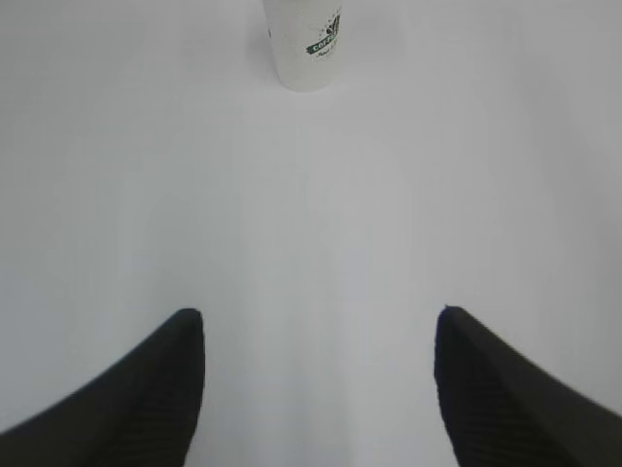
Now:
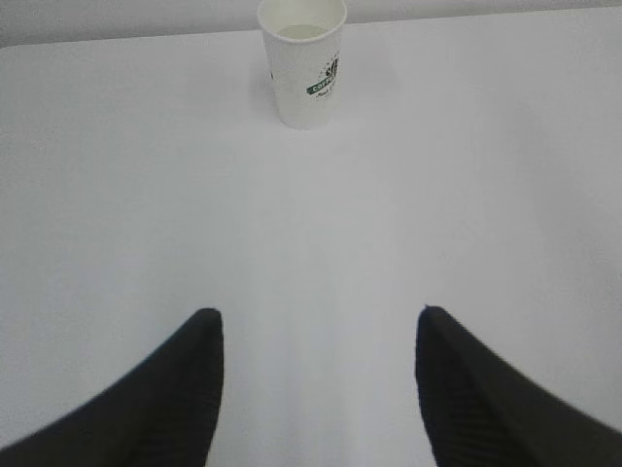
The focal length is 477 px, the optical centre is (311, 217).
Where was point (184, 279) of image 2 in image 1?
[180, 251]
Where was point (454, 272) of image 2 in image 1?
[459, 244]
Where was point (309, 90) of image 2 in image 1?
[309, 50]
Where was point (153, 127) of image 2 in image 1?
[144, 89]
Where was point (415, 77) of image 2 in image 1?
[422, 34]
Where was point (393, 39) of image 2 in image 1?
out of view
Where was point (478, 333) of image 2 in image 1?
[482, 307]
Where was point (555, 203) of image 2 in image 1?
[566, 172]
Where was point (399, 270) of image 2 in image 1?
[402, 242]
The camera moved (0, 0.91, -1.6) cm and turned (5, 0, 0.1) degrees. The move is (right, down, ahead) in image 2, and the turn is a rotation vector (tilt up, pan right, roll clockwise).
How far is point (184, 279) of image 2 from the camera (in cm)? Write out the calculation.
In image 1: (180, 251)
Lens distortion: small
With the camera's turn undone = (180, 251) rotated by (-5, 0, -0.1) degrees = (179, 293)
Parallax in y = 293 - 279 = 14 px
Pixels from centre = 293 - 217 = 76 px
Depth = (focal length * move down - pixels from centre * move ahead) / parallax = (477 * 0.91 - 76 * (-1.6)) / 14 = (434.07 - (-121.6)) / 14 = 555.67 / 14 = 39.7 cm
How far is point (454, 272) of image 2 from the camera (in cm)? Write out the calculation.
In image 1: (459, 244)
Lens distortion: small
With the camera's turn undone = (459, 244) rotated by (-5, 0, -0.1) degrees = (460, 286)
Parallax in y = 286 - 272 = 14 px
Pixels from centre = 286 - 217 = 69 px
Depth = (focal length * move down - pixels from centre * move ahead) / parallax = (477 * 0.91 - 69 * (-1.6)) / 14 = (434.07 - (-110.4)) / 14 = 544.47 / 14 = 38.9 cm
